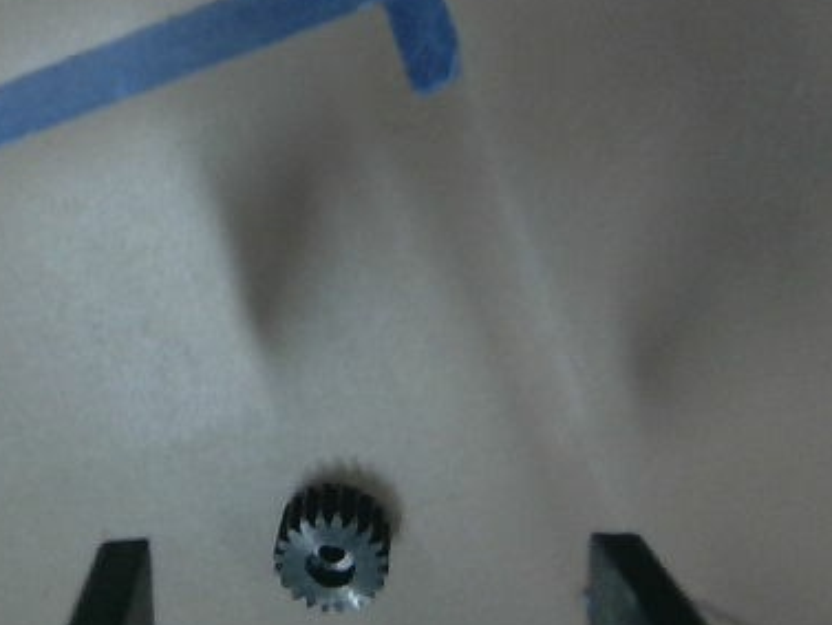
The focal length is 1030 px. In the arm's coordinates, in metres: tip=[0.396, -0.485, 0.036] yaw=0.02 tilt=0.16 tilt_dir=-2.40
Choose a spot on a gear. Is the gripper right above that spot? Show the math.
Gear: pixel (334, 535)
Going straight down, the gripper lands at: (376, 475)
Offset right in the image ≈ -0.007 m
Offset up in the image ≈ -0.008 m
Image right, in the arm's axes = (cos(yaw), sin(yaw)) = (cos(0.02), sin(0.02)) = (1.000, 0.020)
Image up, in the arm's axes = (-sin(yaw), cos(yaw)) = (-0.020, 1.000)
Move = offset right * image right + offset up * image up = -0.007 * (1.000, 0.020) + (-0.008) * (-0.020, 1.000) = (-0.007, -0.008) m
New position = tip + move = (0.396, -0.485) + (-0.007, -0.008) = (0.389, -0.493) m
Distance to move = sqrt((-0.007)^2 + (-0.008)^2) = 0.011 m
Lined up (within 0.02 m)? 0.011 < 0.02, so yes
